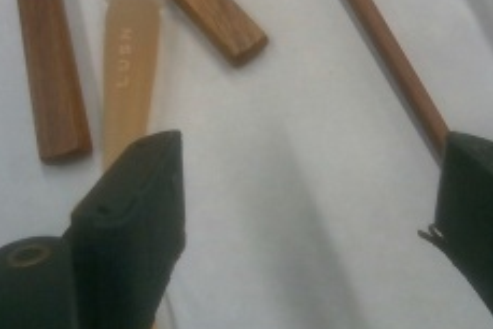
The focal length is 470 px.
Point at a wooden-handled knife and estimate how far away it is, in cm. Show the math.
Location: (59, 106)
Opposite edges: (21, 19), (64, 13)
Span in pixels = sqrt((64 - 21)^2 + (19 - 13)^2) = 43 px
Real span ≈ 1.4 cm
Depth = focal length * real span / span in pixels = 470 * 1.4 / 43 = 15.3 cm
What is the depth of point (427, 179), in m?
0.16
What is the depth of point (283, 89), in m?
0.17
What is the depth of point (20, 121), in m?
0.16
